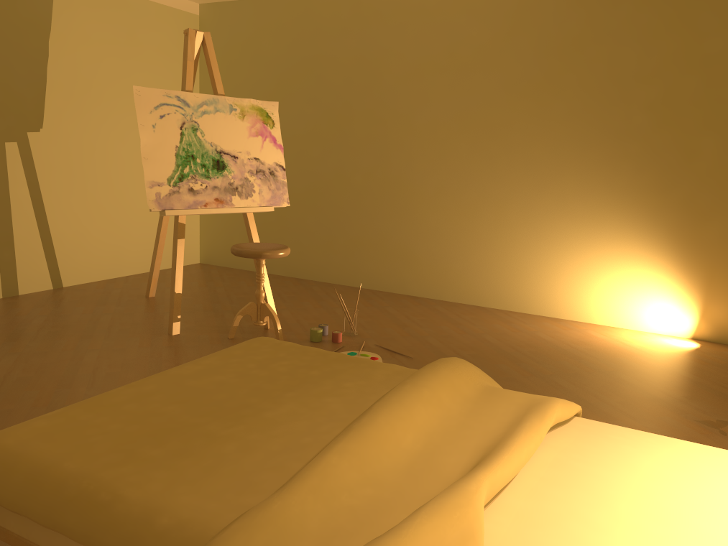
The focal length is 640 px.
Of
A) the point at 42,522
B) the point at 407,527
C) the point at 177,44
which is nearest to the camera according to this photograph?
the point at 407,527

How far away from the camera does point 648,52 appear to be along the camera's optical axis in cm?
413

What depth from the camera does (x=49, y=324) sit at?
3.91 meters

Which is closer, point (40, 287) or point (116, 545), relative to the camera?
point (116, 545)

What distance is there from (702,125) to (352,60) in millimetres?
2617

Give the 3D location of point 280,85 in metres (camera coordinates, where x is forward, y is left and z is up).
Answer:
(5.51, 0.72, 1.63)

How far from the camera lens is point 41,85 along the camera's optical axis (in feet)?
15.0

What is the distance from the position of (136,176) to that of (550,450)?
468 centimetres

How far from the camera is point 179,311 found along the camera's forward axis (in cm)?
384

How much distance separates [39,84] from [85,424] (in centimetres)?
382

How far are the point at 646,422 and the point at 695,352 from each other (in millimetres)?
1380

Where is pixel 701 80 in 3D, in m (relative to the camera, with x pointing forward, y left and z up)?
(4.01, -2.13, 1.21)

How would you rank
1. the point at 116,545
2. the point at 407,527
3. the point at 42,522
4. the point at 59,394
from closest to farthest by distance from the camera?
the point at 407,527 → the point at 116,545 → the point at 42,522 → the point at 59,394

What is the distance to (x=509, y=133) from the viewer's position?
4634mm

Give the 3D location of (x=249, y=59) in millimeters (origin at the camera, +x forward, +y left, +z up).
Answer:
(5628, 1016, 1889)

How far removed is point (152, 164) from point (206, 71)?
252 cm

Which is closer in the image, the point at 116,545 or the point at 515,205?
the point at 116,545

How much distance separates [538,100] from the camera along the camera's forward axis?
4502 mm

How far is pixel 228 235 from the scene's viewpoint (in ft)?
19.8

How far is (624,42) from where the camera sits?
4.19 m

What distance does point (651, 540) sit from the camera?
125 centimetres

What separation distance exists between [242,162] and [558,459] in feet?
10.2

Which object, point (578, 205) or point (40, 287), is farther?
point (40, 287)
